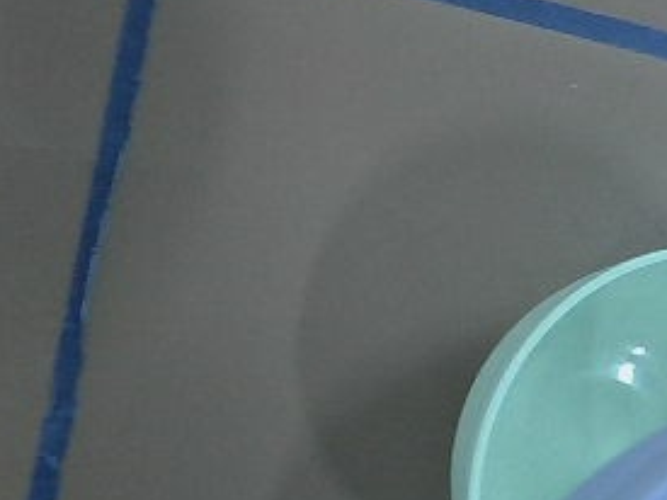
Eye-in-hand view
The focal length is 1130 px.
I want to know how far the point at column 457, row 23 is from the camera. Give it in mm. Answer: 403 mm
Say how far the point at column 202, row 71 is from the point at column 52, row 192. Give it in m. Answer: 0.064 m
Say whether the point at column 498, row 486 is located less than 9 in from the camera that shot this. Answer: No
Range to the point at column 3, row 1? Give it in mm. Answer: 371 mm
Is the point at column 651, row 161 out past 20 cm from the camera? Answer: Yes
